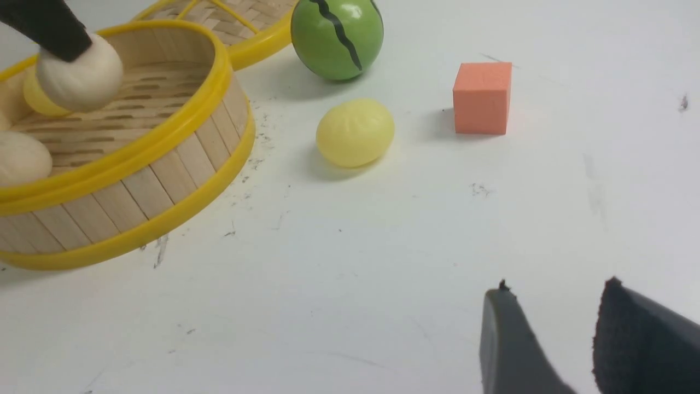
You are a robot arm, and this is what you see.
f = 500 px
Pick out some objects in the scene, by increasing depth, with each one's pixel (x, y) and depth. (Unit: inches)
- orange cube block: [481, 91], 11.8 in
- yellow bamboo steamer basket: [179, 128], 11.9 in
- yellow bun: [356, 133], 12.2 in
- green striped ball: [336, 40], 14.4 in
- yellow bun: [34, 96], 15.7 in

